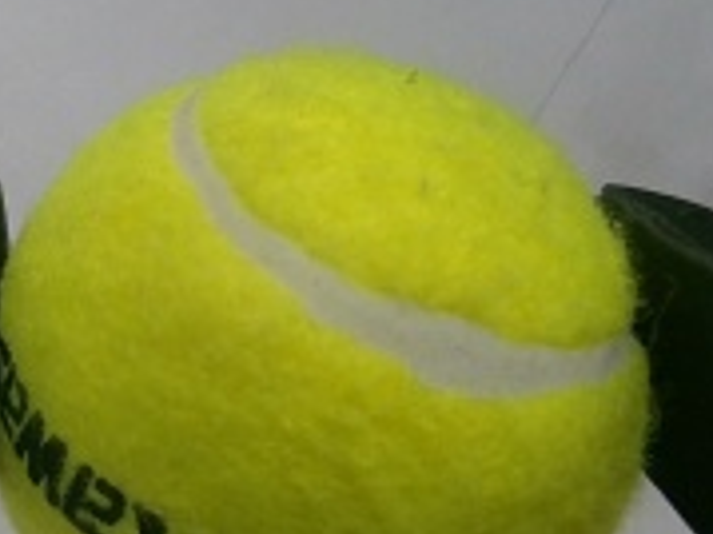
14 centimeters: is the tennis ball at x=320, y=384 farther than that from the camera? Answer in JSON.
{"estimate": false}
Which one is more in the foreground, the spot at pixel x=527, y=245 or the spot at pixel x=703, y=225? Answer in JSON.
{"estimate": "spot at pixel x=527, y=245"}
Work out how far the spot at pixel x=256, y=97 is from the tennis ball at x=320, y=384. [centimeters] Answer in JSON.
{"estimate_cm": 2.9}
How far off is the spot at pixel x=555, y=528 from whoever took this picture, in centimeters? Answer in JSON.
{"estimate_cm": 7.6}
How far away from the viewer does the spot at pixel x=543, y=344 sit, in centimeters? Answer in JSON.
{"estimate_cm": 7.6}
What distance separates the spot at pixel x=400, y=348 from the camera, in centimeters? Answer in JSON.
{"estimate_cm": 7.1}
